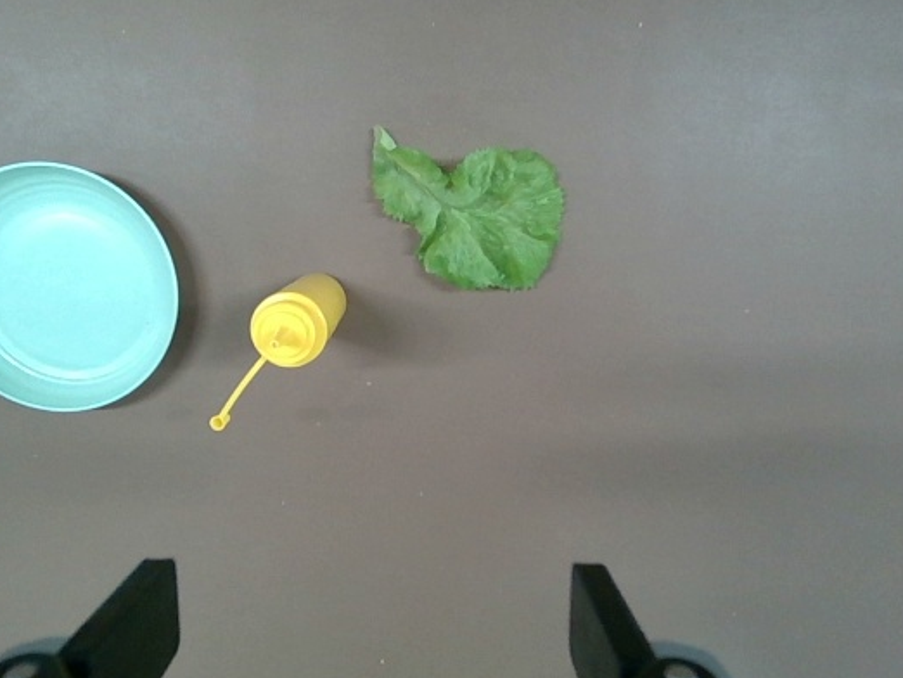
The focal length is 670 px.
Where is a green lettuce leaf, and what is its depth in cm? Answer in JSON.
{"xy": [471, 217], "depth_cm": 53.0}
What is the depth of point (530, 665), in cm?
62.1
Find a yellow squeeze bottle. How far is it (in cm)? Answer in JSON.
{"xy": [301, 320], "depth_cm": 40.1}
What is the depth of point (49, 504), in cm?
58.9
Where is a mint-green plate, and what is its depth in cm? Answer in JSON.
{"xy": [52, 284], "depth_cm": 54.4}
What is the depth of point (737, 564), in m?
0.60
